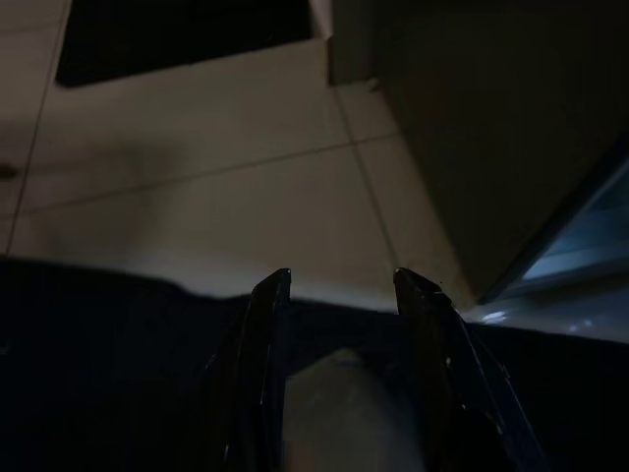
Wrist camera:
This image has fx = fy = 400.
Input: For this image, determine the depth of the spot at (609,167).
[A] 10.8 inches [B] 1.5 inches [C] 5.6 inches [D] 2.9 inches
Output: [A]
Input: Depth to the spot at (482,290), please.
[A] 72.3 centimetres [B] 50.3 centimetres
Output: [B]
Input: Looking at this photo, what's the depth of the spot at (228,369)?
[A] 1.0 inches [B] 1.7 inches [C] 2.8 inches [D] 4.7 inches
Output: [C]
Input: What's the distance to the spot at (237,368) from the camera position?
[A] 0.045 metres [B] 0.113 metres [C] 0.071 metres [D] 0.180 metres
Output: [C]
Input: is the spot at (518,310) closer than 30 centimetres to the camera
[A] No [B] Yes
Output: [A]
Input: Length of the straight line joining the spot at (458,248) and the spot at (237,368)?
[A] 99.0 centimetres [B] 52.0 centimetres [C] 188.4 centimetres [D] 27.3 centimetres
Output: [B]
